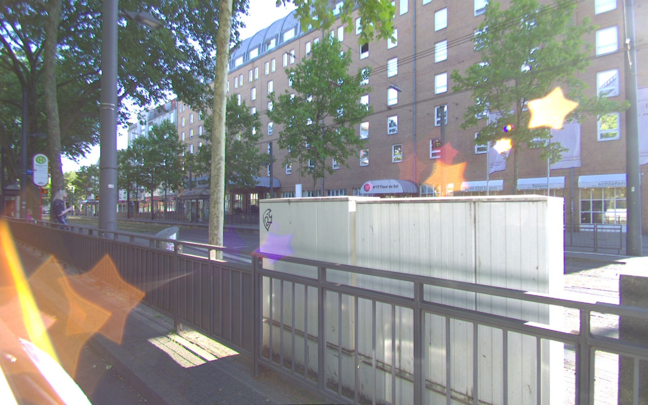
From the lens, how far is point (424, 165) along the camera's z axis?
30.4 metres

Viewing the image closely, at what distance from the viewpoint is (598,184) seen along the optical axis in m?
21.8

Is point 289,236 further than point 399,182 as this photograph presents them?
No

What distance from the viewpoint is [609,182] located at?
21.4 meters

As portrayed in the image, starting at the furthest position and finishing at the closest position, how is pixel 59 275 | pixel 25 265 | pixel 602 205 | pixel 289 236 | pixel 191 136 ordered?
pixel 191 136
pixel 602 205
pixel 289 236
pixel 25 265
pixel 59 275

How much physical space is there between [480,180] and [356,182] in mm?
12448

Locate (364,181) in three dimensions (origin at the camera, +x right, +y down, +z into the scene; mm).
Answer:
(4702, -2032, 34859)

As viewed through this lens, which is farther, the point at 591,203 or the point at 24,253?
the point at 591,203

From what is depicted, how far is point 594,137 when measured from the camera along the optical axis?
877 inches

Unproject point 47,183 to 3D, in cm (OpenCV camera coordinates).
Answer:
(-1183, -77, 1465)

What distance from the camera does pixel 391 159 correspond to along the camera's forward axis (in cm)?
3282

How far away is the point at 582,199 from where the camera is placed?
75.0ft

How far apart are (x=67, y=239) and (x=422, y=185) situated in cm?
2785

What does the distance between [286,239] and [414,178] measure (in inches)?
661

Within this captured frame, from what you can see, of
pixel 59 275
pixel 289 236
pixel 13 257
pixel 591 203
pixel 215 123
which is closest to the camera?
pixel 215 123

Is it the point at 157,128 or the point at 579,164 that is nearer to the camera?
the point at 579,164

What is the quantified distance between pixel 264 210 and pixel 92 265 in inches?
182

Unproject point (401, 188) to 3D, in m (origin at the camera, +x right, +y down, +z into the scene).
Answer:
(7.05, -1.05, 28.79)

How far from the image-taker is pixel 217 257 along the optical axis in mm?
9896

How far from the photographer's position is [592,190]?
22.5 metres

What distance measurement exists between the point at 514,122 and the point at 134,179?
44700 mm

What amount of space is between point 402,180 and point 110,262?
28911mm

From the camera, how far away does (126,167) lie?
44.8 meters
